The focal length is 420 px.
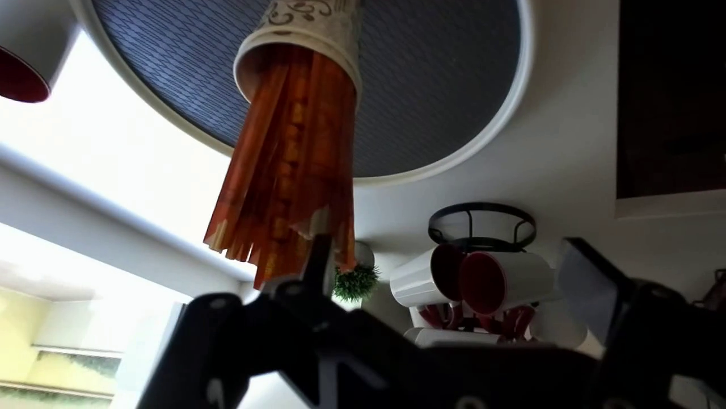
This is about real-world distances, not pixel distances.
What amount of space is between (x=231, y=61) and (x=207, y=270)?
3.020 ft

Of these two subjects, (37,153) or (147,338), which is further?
(147,338)

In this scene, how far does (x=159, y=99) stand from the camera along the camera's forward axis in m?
0.522

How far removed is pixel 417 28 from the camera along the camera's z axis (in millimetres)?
382

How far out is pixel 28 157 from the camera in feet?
2.552

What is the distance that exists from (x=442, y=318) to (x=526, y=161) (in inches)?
11.06

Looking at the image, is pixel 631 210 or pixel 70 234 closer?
pixel 631 210

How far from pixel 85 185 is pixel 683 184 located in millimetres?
1098

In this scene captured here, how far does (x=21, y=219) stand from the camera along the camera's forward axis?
2.753 ft

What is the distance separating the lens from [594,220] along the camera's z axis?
2.260 feet

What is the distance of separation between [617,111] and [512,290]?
0.821 feet

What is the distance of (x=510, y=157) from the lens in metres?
0.571

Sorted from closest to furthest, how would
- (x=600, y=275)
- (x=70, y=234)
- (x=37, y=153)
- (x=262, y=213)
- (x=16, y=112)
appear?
(x=600, y=275) → (x=262, y=213) → (x=16, y=112) → (x=37, y=153) → (x=70, y=234)

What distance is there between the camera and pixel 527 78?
40.1 centimetres

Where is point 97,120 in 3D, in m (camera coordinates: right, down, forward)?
(-0.408, -0.130, 0.634)

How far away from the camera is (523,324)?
2.091 feet

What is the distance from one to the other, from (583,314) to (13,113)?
825mm

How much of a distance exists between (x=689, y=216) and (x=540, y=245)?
0.233 m

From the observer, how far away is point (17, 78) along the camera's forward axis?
405 mm

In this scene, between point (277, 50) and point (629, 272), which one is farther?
point (629, 272)

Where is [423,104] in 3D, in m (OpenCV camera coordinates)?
(0.065, -0.114, 0.469)

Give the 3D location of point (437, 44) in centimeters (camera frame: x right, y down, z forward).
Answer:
(6.8, -15.3, 39.4)

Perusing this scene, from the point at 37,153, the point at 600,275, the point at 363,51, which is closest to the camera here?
the point at 600,275
